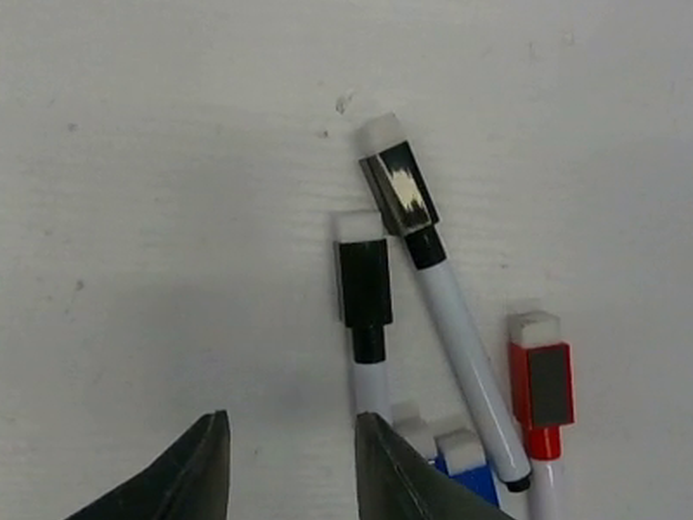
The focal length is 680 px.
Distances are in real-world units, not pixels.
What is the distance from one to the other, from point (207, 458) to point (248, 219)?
8.8 centimetres

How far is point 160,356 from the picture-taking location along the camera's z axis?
0.183 m

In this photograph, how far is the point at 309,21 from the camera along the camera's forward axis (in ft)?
0.599

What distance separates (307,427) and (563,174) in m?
0.101

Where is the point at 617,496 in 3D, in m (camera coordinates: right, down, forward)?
(0.082, 0.072, 0.207)

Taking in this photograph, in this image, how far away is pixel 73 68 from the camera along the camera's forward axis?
0.572 ft

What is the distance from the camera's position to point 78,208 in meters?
0.177

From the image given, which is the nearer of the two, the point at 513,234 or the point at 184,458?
the point at 184,458

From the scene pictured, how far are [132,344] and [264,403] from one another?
4.0 cm

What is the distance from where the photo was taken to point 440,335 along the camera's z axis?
19.3cm

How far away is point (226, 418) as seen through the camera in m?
0.139

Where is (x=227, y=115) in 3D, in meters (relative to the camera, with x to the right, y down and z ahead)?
(-0.031, -0.038, 0.181)

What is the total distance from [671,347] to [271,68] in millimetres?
140

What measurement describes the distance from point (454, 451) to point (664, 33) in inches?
5.08

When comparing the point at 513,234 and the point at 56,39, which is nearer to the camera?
the point at 56,39

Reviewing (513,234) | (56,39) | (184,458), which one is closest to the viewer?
(184,458)

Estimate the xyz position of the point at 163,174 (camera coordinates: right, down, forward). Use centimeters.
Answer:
(-4.9, -2.3, 18.0)

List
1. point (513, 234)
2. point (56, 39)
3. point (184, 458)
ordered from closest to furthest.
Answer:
1. point (184, 458)
2. point (56, 39)
3. point (513, 234)

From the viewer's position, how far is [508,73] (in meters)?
0.192

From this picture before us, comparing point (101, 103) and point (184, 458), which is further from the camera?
point (101, 103)

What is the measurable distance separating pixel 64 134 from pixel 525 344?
13.5 centimetres

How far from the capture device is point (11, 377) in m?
0.177

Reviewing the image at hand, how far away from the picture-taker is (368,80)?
0.186 m
